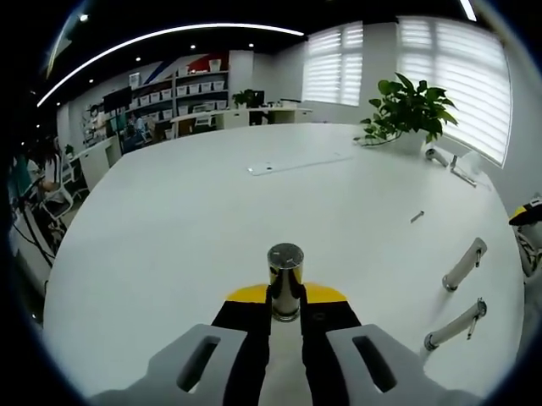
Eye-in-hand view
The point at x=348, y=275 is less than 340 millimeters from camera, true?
yes
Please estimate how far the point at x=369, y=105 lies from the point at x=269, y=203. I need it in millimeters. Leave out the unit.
2879
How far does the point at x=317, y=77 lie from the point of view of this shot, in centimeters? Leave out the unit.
301.9
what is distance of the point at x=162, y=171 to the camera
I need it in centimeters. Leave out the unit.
35.3
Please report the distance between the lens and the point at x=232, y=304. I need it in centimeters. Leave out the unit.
8.0
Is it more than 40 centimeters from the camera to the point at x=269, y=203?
no
